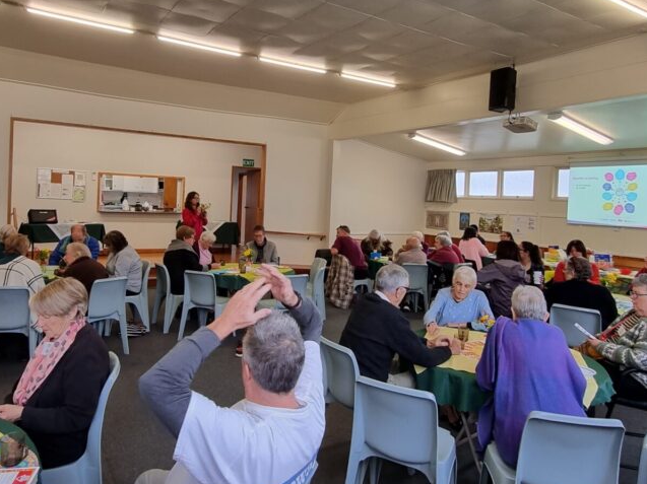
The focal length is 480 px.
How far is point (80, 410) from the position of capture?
1975 mm

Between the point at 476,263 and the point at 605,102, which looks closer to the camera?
the point at 605,102

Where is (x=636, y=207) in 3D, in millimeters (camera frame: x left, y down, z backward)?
(-5175, -601, -8277)

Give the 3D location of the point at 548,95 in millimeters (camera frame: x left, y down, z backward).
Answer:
(-2919, -1922, -6347)

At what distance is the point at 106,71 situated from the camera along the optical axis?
24.6 feet

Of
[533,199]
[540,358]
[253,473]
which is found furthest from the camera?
[533,199]

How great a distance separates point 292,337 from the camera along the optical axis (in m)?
1.41

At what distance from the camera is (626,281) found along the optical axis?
6213 mm

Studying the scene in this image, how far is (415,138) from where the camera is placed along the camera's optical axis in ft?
33.7

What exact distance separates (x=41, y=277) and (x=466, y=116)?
19.9 feet

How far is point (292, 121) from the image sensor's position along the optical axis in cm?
996

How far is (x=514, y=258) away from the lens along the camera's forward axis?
5.16 m

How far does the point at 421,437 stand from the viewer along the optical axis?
2272 millimetres

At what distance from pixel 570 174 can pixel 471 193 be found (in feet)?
7.79

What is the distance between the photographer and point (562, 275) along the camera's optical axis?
5936mm

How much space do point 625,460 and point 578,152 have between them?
6.99 metres

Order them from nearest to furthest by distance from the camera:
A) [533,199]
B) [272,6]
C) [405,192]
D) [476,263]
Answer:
[272,6] < [476,263] < [533,199] < [405,192]

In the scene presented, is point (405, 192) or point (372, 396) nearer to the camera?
point (372, 396)

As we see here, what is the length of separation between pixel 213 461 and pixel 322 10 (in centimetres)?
492

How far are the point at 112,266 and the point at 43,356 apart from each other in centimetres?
332

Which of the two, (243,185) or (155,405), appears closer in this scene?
(155,405)

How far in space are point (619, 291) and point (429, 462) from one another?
5269 millimetres

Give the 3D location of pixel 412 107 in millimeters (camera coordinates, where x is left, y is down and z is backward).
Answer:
(-1537, -2373, -8392)
